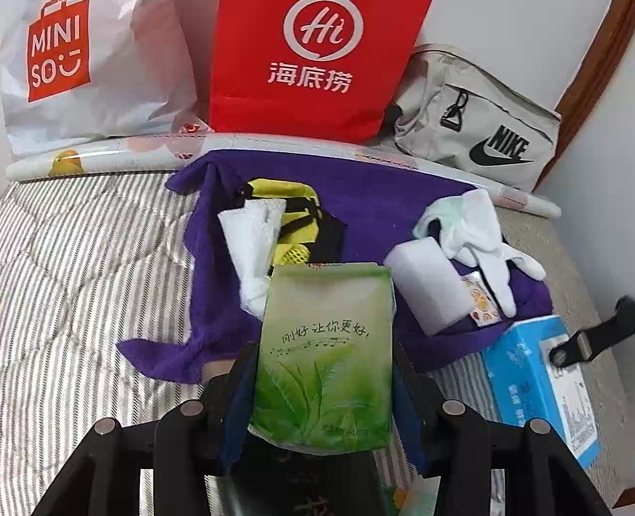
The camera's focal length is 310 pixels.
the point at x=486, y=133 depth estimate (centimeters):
36
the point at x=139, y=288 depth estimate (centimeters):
21
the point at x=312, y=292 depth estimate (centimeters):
12
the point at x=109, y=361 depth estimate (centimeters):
17
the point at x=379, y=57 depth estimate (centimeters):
30
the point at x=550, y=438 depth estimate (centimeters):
5
